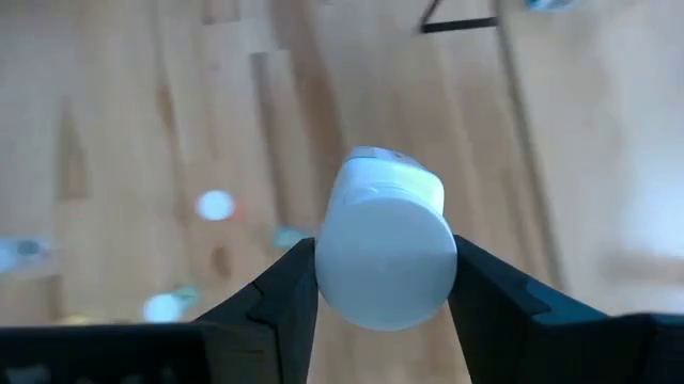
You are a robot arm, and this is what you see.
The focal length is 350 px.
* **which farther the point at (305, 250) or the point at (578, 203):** point at (578, 203)
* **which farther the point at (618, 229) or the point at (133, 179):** point at (618, 229)
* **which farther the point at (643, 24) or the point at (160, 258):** point at (643, 24)
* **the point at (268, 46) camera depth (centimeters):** 38.6
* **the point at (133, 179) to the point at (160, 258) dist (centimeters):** 8.7
